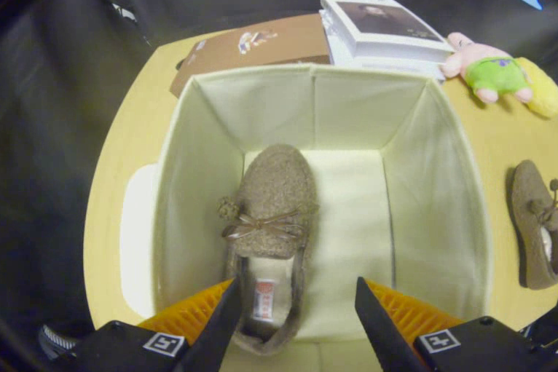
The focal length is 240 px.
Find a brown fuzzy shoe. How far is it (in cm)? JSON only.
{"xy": [270, 211], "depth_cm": 20.4}
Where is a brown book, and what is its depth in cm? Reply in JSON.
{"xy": [286, 40], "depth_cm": 30.2}
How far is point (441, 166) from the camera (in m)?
0.158
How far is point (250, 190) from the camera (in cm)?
22.0
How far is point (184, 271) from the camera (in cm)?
13.7
